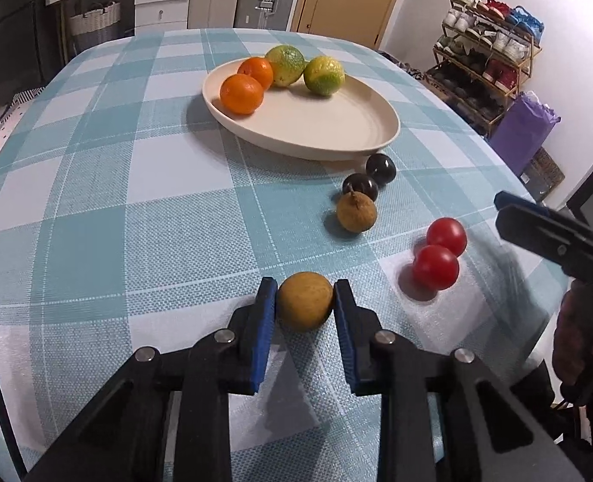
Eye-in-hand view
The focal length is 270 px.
[INFO] closer one (the spot at pixel (x=441, y=271), the spot at pixel (x=358, y=88)): The spot at pixel (x=441, y=271)
[INFO] depth reading for the spot at pixel (x=85, y=233): 14.4cm
[INFO] closer one (the spot at pixel (x=294, y=372), the spot at pixel (x=285, y=274)): The spot at pixel (x=294, y=372)
[INFO] the spot at pixel (x=430, y=186) distance from viewpoint: 25.5cm
[INFO] camera-to-spot at pixel (x=374, y=277) distance: 17.8cm
[INFO] the spot at pixel (x=285, y=274)–the spot at pixel (x=374, y=277) distance: 6.2cm
